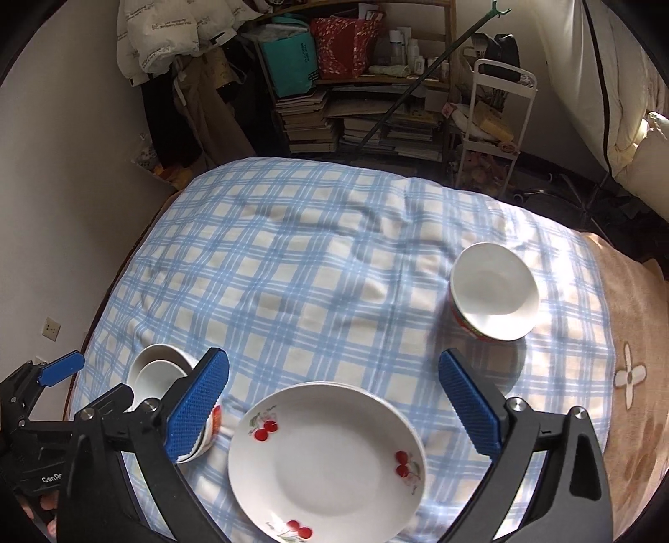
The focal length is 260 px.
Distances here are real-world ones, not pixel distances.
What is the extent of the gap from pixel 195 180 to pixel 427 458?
687 mm

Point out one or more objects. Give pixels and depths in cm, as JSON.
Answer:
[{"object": "cloth", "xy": [313, 271], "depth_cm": 31.1}]

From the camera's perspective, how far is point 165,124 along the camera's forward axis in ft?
2.358

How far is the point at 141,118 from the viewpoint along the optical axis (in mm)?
748

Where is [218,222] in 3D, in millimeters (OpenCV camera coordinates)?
(-195, -94, 403)

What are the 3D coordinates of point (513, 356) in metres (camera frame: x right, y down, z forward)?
(0.200, 0.088, 0.226)

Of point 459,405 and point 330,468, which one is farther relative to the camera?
point 330,468

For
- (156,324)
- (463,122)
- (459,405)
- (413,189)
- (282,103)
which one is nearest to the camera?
(459,405)

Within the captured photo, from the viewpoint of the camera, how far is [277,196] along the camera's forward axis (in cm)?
40.3

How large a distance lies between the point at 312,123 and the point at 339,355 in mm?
936

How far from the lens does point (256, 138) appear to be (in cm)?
98.5

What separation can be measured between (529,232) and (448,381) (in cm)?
34.6

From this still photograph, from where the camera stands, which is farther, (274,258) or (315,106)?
(315,106)

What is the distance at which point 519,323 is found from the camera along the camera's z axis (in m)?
0.227

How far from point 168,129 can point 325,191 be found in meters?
0.859

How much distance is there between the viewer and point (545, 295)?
25.0cm

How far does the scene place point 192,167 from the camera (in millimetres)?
930

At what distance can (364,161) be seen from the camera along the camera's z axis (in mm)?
1010
